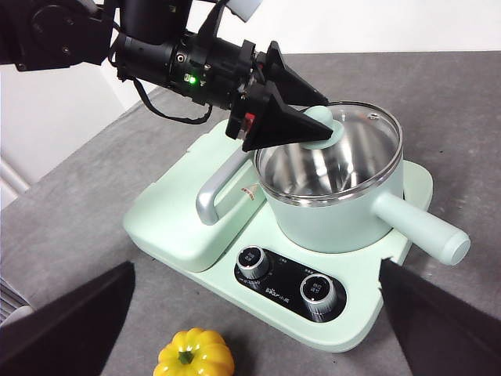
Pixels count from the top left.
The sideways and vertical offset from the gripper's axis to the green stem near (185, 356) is 7 centimeters left and 21 centimeters down.
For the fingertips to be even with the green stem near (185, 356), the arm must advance 16 centimeters.
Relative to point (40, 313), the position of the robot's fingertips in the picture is higher.
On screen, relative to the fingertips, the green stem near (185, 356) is lower.
